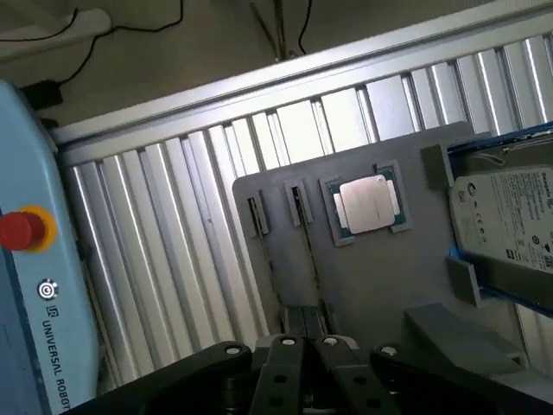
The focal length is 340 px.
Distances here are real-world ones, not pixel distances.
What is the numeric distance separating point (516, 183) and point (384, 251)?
117 millimetres

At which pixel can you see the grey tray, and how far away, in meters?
[372, 286], 0.289 meters

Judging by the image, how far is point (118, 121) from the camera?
30.1 centimetres

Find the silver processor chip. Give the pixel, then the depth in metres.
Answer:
(366, 204), 0.273 metres

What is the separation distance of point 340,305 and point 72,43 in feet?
4.487

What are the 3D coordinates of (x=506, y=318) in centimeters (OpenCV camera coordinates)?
(19.8, 9.2, 28.8)

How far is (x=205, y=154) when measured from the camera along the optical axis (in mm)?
301

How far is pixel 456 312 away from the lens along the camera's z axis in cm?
28.7

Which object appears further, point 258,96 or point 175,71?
point 175,71

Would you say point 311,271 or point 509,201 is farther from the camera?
point 311,271

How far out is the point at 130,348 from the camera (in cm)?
31.0

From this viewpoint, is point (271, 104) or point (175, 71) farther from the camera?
point (175, 71)

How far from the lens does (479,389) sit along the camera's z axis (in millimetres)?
80

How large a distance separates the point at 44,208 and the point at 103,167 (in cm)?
6.5

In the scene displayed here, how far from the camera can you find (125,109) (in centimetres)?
30.0

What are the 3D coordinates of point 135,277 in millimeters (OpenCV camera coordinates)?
(-129, 61, 310)

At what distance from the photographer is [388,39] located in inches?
11.28

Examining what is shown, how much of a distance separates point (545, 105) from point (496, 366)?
23.4 cm

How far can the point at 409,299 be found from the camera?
0.947 feet
